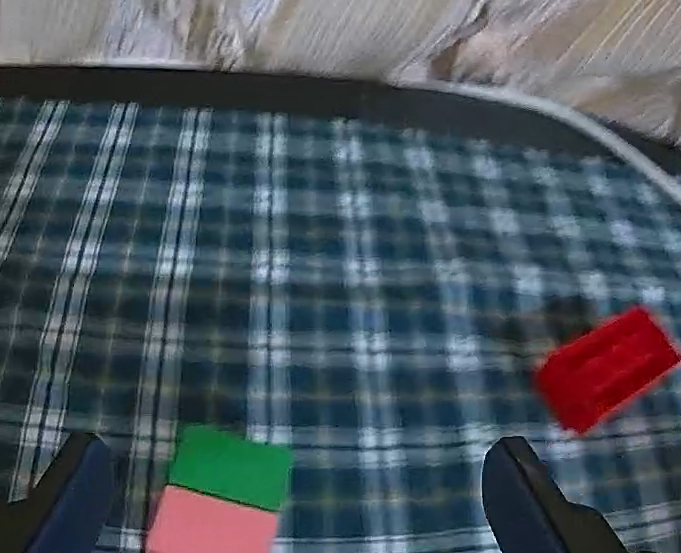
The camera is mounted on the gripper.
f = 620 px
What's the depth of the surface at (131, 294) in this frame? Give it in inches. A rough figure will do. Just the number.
9
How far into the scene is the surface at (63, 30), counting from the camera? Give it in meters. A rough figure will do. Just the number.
0.29
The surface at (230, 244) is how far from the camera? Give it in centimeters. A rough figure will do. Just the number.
25
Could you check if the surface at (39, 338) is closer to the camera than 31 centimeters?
Yes.
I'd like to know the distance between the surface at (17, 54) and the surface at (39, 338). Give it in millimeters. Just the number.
197
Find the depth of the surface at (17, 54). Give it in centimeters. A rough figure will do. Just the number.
30
